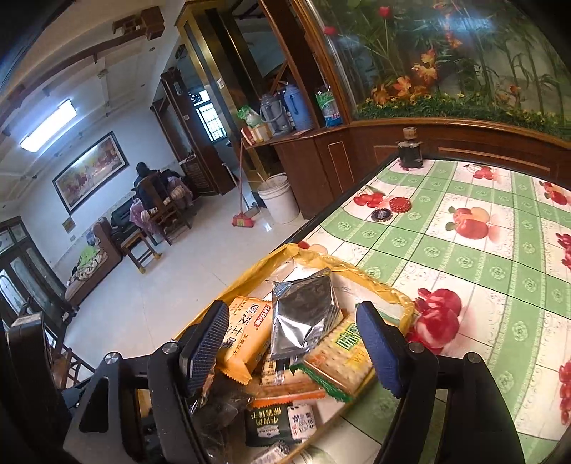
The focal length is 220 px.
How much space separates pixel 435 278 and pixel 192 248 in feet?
8.407

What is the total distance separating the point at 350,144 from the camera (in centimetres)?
128.4

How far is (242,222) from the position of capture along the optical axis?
2.288 metres

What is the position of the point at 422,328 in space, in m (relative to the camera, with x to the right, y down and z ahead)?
(0.132, 0.083, 0.181)

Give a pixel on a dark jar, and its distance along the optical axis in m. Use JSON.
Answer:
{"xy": [410, 154], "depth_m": 0.421}

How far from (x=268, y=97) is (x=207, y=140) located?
2364 millimetres

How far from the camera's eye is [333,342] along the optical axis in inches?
6.36

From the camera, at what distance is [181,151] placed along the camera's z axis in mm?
4116

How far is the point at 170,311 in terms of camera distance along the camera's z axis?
1620 millimetres

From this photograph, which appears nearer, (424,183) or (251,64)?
(424,183)

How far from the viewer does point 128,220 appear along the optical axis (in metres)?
3.558

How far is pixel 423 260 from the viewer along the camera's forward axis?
245 mm

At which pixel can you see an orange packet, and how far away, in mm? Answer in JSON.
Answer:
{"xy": [246, 332], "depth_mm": 202}

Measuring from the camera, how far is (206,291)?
1672 millimetres

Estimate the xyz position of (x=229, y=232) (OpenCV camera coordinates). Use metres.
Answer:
(-0.683, -0.152, 2.365)

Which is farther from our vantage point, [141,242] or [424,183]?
[141,242]

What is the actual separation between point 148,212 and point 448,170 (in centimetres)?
323.1

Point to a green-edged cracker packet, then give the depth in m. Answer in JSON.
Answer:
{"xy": [343, 353], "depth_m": 0.152}

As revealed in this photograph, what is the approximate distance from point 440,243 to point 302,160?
4.547ft

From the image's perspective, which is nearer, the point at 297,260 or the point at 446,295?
the point at 446,295
